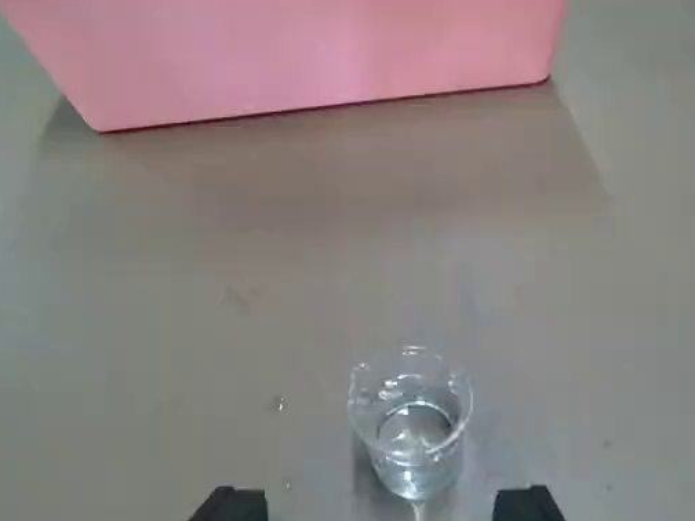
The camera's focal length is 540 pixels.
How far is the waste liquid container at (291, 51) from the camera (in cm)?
31.4
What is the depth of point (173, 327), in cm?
24.6
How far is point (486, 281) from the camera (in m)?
0.251
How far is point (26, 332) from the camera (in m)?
0.249
